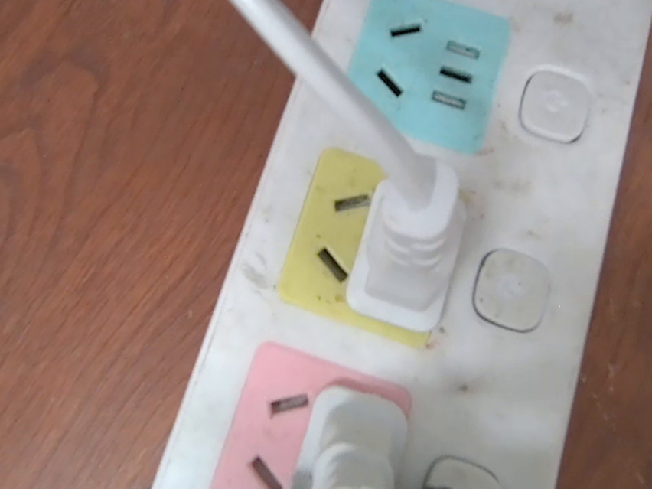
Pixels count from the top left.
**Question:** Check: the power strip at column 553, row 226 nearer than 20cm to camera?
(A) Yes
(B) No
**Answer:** (A) Yes

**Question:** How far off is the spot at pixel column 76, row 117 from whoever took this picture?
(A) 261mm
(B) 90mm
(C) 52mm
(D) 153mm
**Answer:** (D) 153mm

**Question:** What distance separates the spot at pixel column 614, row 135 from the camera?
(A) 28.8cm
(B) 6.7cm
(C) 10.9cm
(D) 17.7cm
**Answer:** (C) 10.9cm

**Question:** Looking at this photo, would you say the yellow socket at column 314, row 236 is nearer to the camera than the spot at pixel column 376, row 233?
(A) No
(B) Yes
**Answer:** (A) No

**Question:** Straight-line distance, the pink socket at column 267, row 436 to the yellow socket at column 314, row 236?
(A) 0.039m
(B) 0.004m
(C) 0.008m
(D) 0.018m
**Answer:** (A) 0.039m

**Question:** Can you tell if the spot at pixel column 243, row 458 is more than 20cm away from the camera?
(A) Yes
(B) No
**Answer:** (B) No

